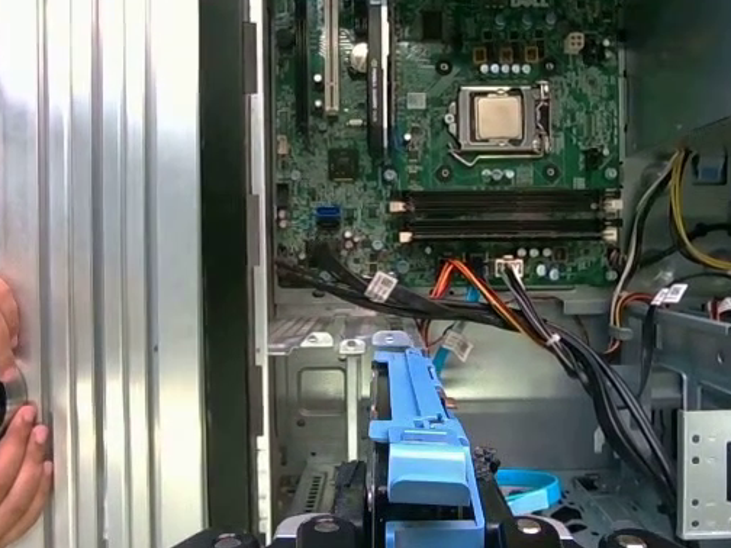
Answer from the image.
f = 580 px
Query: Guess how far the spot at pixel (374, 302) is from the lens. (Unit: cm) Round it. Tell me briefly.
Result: The spot at pixel (374, 302) sits about 35 cm away.
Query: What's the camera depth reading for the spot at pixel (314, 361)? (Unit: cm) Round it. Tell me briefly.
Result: Estimated at 42 cm.
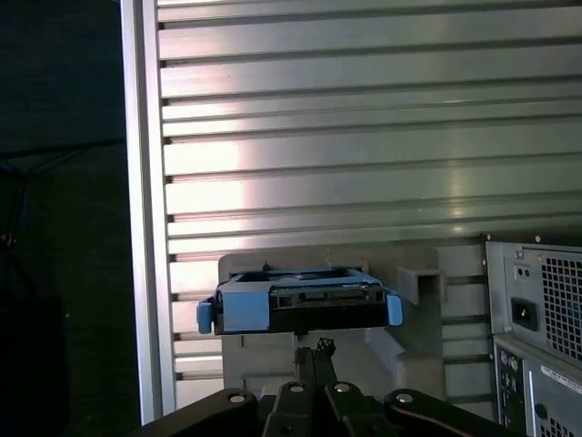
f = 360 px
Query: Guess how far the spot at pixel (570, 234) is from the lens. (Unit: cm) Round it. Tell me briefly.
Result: The spot at pixel (570, 234) sits about 24 cm away.
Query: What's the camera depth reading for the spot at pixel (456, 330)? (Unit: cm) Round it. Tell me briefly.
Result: Estimated at 36 cm.
